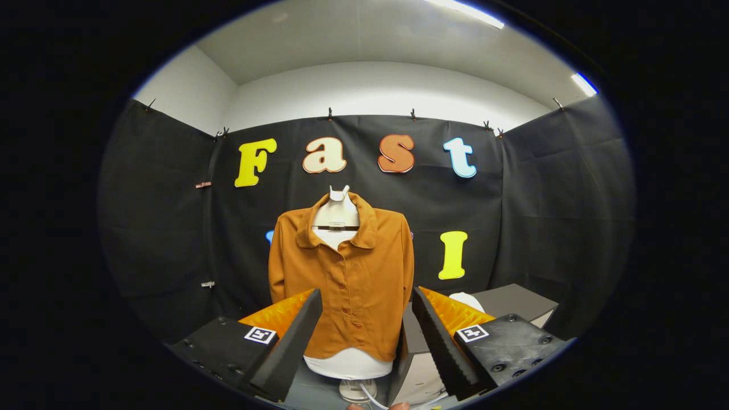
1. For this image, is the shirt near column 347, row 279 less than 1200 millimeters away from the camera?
yes
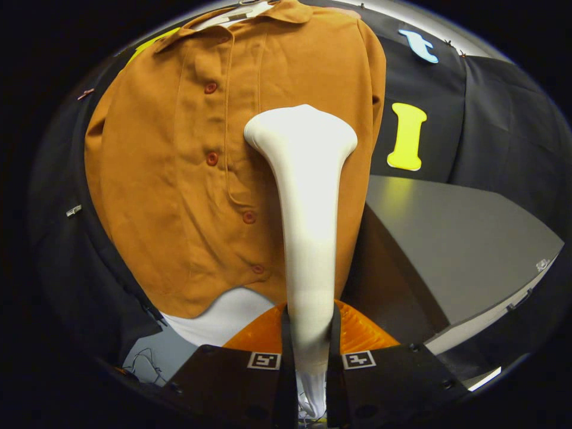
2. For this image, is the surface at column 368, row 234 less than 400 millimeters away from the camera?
yes
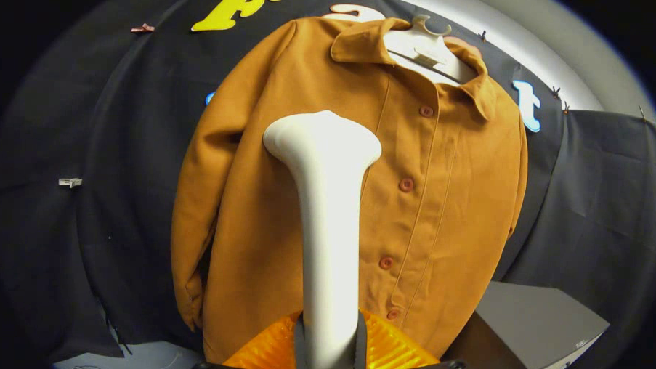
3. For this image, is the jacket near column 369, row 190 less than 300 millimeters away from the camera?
yes
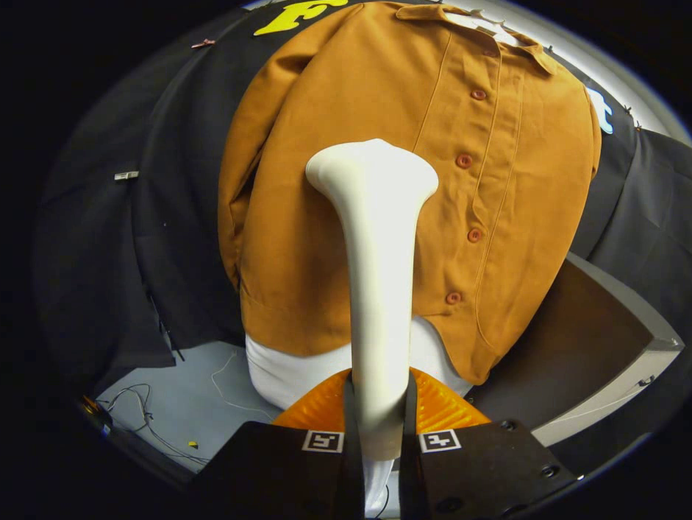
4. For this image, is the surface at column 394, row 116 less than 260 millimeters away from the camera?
yes
